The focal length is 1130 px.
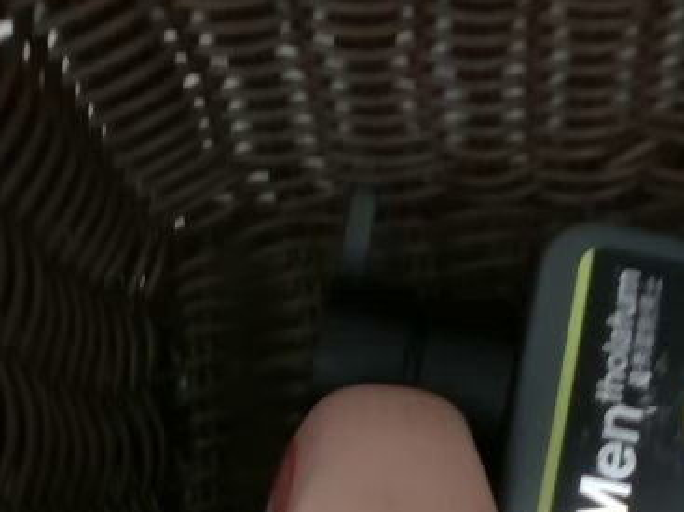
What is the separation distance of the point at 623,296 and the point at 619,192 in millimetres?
70

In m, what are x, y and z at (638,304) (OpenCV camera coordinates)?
(0.044, 0.007, 0.168)

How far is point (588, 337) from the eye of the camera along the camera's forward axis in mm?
166

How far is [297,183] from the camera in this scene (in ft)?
0.77

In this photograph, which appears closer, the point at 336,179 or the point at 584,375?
the point at 584,375

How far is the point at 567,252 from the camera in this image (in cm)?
16.9

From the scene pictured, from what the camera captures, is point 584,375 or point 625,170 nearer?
point 584,375

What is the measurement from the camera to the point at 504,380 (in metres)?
0.17

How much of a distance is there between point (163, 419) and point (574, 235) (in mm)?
98

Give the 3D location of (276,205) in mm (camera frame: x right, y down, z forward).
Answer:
(-14, -10, 235)

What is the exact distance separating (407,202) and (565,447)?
84 millimetres

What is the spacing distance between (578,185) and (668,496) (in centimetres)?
8.7

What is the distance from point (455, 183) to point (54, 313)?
84 millimetres

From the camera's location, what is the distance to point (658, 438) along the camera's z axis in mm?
162

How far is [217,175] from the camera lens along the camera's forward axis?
0.23 m

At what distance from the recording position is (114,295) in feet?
0.73

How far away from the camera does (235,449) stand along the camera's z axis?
22.7 centimetres

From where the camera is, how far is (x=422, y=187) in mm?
235

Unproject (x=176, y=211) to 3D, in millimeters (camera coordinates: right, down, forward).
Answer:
(-34, -9, 230)

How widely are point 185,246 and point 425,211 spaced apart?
0.05 metres
